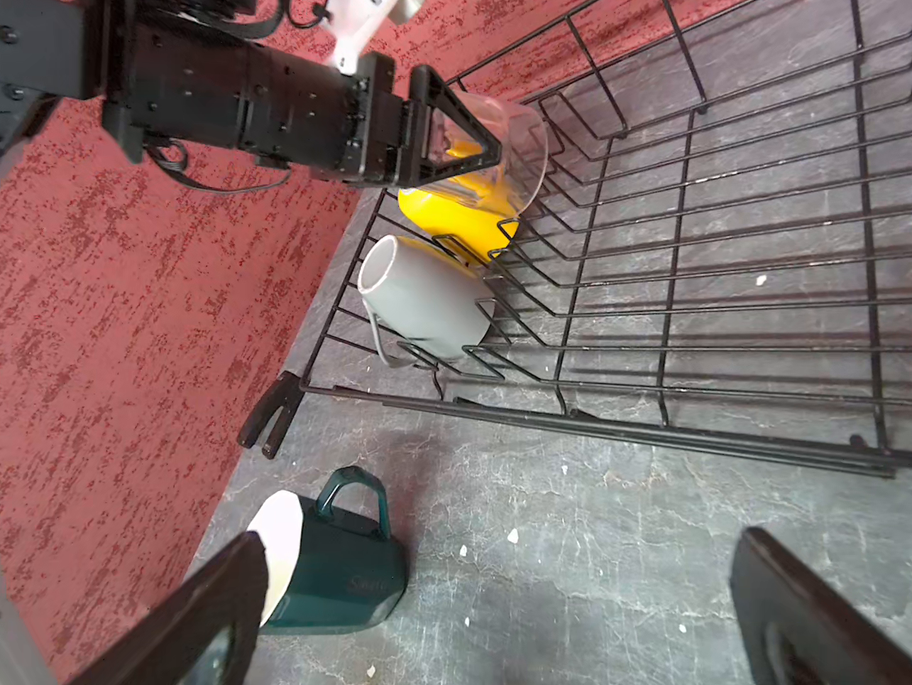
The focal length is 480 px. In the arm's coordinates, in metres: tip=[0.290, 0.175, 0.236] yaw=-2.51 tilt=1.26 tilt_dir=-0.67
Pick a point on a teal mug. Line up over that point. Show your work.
Teal mug: at (332, 556)
Where the gripper would land: (797, 658)
Offset right in the picture ≈ -0.258 m
Offset up in the picture ≈ 0.059 m
Picture right, in the arm's axes = (cos(yaw), sin(yaw)) = (cos(-2.51), sin(-2.51)) = (-0.807, -0.590)
Picture up, in the arm's axes = (-sin(yaw), cos(yaw)) = (0.590, -0.807)
Move = offset right × picture right + offset up × picture up = -0.258 × (-0.807, -0.590) + 0.059 × (0.590, -0.807) = (0.243, 0.105) m
Goal = tip + move = (0.290, 0.175) + (0.243, 0.105) = (0.533, 0.280) m
Length of the move = √(0.243² + 0.105²) = 0.265 m
Lined up already (within 0.02 m)? 0.265 ≥ 0.02, so no
